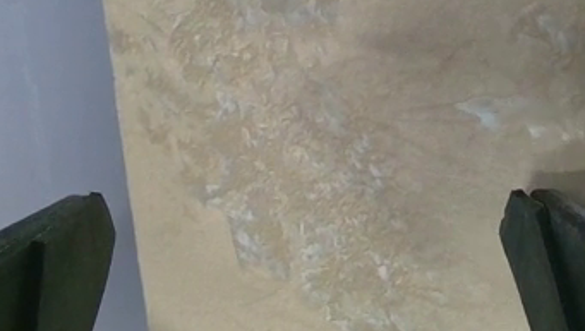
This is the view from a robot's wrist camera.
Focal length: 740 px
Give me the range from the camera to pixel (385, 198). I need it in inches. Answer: 7.0
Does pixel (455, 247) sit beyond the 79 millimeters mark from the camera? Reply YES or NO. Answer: YES.
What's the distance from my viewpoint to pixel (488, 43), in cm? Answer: 14.3
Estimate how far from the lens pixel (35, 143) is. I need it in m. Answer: 0.279
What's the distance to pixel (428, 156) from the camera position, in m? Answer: 0.164
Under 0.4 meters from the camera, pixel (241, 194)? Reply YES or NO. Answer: YES.
